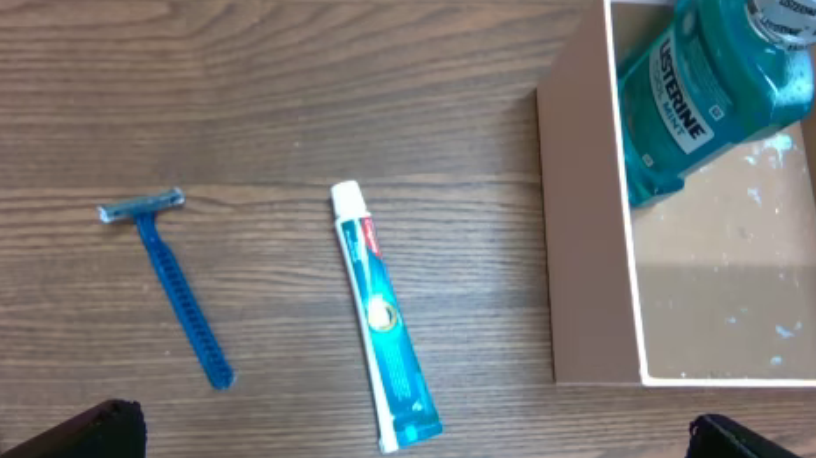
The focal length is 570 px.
**If the toothpaste tube at pixel 404,406 were nudged slightly to the left from the camera's view, would the toothpaste tube at pixel 404,406 and the blue razor at pixel 139,207 end up further apart or closer together?**
closer together

**When pixel columns are numbered from the right, which object has the smaller column index, the bottle at pixel 716,88 or the blue razor at pixel 139,207?**
the bottle

**If you edit the photo so the toothpaste tube at pixel 404,406 and the bottle at pixel 716,88 trade places, would the toothpaste tube at pixel 404,406 then be on the left or right of the bottle at pixel 716,88?**
right

